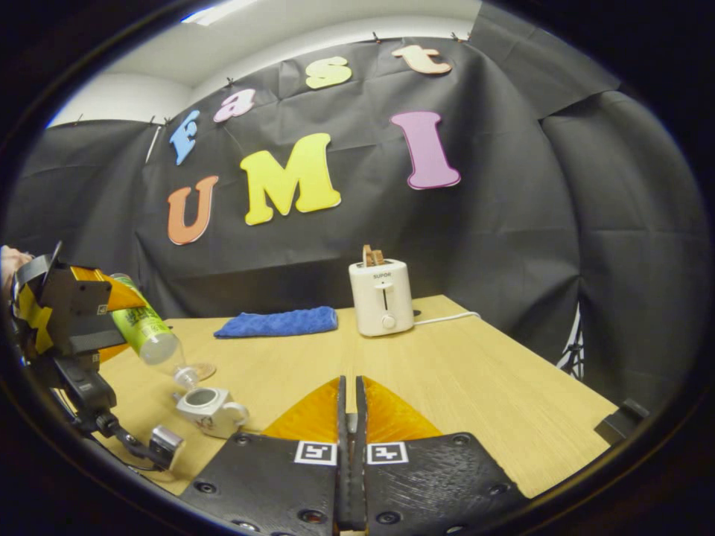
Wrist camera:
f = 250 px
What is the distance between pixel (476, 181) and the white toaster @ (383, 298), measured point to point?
It comes to 48.2 cm.
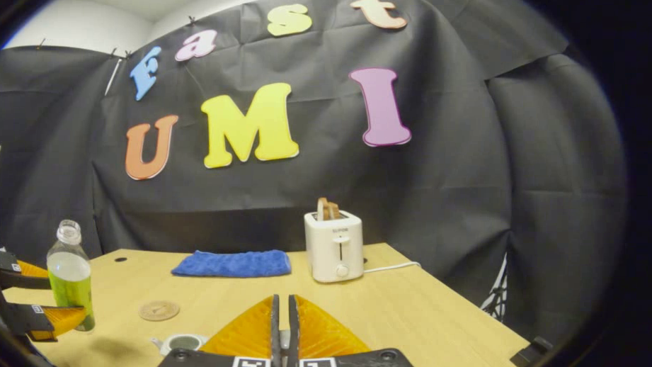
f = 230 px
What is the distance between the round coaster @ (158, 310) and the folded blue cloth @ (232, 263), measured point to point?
It comes to 29.7 cm.
